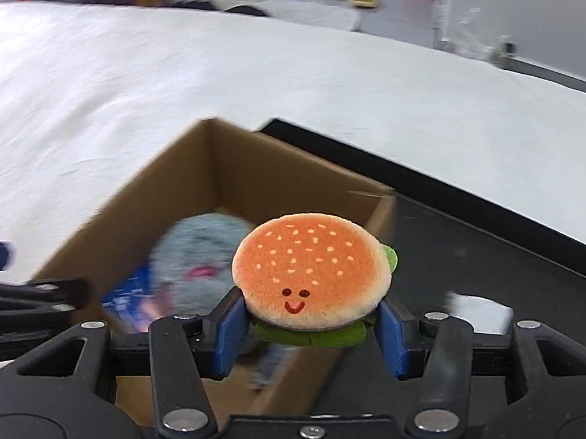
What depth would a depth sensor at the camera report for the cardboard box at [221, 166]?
0.334 metres
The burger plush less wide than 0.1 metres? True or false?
true
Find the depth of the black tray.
0.358 metres
